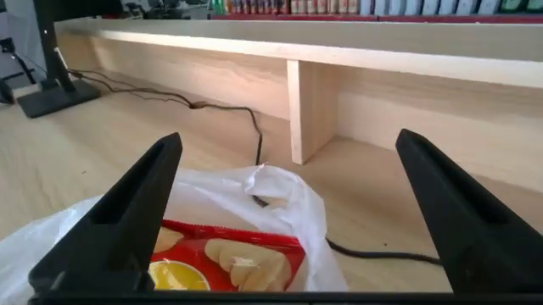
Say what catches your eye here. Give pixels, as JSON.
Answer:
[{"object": "bag", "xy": [280, 191]}]

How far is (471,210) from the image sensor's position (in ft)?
0.260

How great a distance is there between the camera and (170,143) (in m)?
0.109

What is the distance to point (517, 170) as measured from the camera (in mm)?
313

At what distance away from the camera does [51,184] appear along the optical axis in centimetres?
45.5

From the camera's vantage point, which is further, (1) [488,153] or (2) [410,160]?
(1) [488,153]

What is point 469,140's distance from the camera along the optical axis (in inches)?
13.07

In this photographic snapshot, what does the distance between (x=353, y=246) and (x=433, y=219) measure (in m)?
0.218

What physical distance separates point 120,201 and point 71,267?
0.023 m

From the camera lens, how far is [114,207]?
79 millimetres

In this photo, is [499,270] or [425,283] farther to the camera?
[425,283]

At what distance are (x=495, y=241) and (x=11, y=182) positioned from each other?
25.57 inches

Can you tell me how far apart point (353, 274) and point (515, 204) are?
217mm

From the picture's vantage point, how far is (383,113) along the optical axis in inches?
15.32

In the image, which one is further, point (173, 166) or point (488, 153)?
point (488, 153)

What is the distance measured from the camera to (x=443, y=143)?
355 millimetres

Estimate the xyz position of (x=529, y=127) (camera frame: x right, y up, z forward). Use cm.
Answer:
(27.1, 2.6, 29.0)

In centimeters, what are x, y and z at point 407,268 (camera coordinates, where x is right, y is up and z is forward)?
(13.2, -11.4, 26.9)
